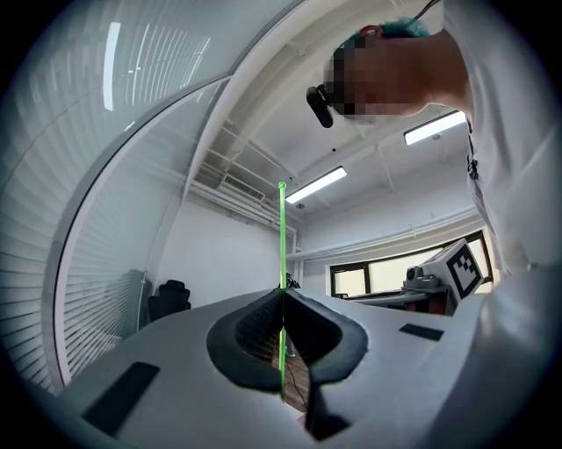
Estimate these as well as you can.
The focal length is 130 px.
Q: Pixel (269,195) further away than pixel (392,173)? (yes/no)
A: yes
Q: I'd like to know which is nearer the camera: pixel (195,216) or pixel (286,179).
A: pixel (195,216)
Q: How far is pixel (351,276) from where the picture was taken, in feet? No need to be exact. Leave out the unit.
A: 9
Q: How far is pixel (236,180) away from pixel (269,195), in feet? No need to be exact. Leave out the unit.
A: 4
Q: Pixel (236,180) and pixel (240,241): which of them is farther from the lens?
A: pixel (240,241)
